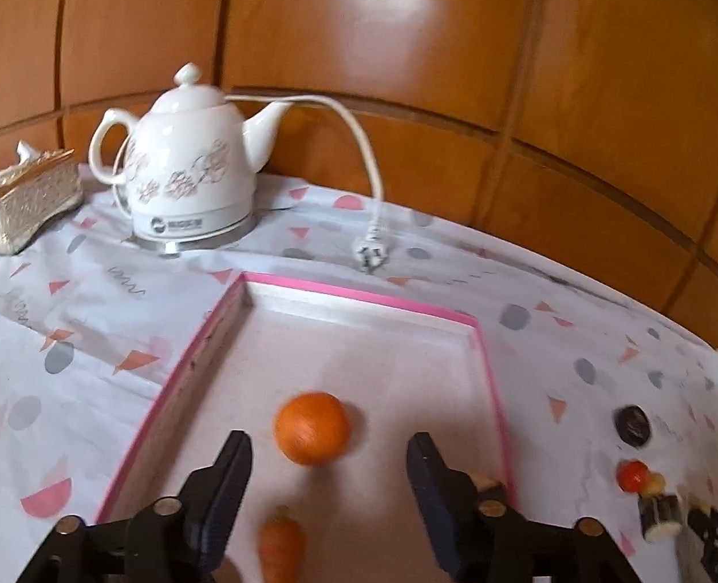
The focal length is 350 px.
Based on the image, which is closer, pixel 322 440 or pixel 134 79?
pixel 322 440

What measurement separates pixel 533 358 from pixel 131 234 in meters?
0.45

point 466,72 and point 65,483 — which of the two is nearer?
point 65,483

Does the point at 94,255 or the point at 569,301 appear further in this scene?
the point at 569,301

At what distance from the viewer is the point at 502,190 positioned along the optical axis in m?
0.42

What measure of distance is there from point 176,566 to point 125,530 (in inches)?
0.80

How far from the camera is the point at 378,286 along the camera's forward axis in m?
0.29

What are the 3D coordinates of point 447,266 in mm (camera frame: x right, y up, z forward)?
(100, 30, 391)

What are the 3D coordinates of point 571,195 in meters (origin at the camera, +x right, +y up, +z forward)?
(0.284, 0.138, 0.399)

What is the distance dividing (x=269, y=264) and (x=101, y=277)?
166mm

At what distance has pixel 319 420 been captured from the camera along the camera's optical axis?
0.496 feet

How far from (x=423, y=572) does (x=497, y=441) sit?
0.08 m

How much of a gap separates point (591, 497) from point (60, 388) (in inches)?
15.04

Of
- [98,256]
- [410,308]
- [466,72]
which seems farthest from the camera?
[466,72]

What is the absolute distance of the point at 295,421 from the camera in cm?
14.8

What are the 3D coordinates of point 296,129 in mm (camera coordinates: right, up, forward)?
(-76, 215, 422)

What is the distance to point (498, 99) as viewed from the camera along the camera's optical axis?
0.36 meters

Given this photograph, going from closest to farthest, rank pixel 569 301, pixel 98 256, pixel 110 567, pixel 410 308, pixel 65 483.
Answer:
pixel 110 567 < pixel 65 483 < pixel 410 308 < pixel 98 256 < pixel 569 301

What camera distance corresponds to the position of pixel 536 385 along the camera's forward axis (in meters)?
0.27

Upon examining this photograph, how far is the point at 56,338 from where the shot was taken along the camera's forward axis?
19.9 cm

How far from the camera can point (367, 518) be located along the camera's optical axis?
0.484ft

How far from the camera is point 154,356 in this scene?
20.9 centimetres

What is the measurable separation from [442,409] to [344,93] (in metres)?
0.38
